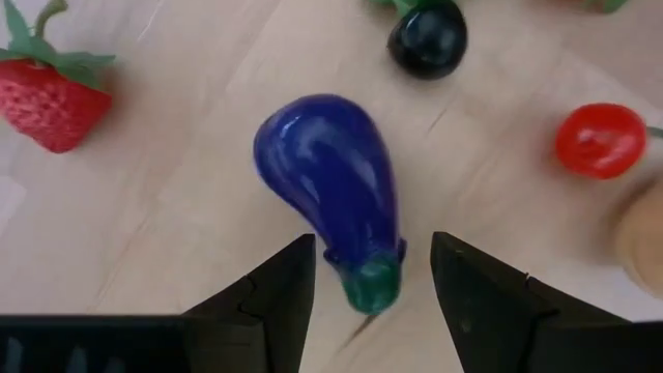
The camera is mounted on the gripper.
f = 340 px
- Work out how far the dark berry is from the camera's viewpoint.
A: 20.9 centimeters
B: 5.2 centimeters
C: 41.7 centimeters
D: 10.4 centimeters
- D
- At what distance from the camera does the red tomato appear?
A: 6.0 centimeters
B: 10.2 centimeters
- B
- Could you tell me the side and height adjustment to line the gripper up with the purple eggplant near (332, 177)?
A: 1.1 centimeters to the left; 2.6 centimeters down
B: 1.1 centimeters to the left; 2.6 centimeters up
- B
- What distance is the strawberry from the robot's fingertips?
A: 4.9 centimeters
B: 11.2 centimeters
C: 3.2 centimeters
D: 7.4 centimeters
- B
- Relative to my fingertips, how far to the side is the red tomato?
A: 7.1 centimeters to the right
B: 7.1 centimeters to the left
- A
- what depth is the purple eggplant at
A: 9.5 centimeters
B: 20.5 centimeters
- A
- Check: the dark berry lies to the left of the end effector?
A: Yes
B: No
- B
- In the camera on the hand, the dark berry is how much up or down from the gripper center line?
A: 6.4 centimeters up
B: 6.4 centimeters down
- A
